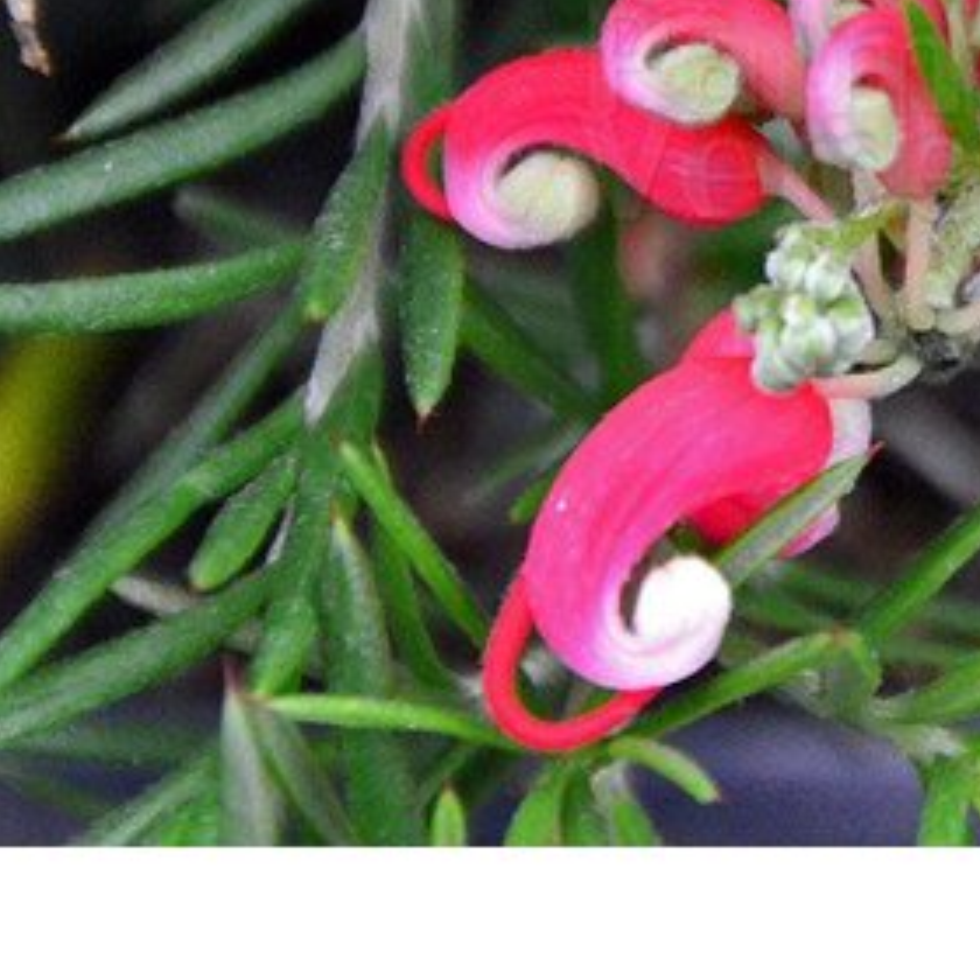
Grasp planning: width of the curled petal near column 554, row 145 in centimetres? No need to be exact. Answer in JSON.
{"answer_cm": 1}

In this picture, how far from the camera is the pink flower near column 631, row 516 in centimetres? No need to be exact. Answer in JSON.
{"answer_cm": 16}

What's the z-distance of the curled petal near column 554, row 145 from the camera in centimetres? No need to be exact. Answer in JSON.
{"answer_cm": 17}

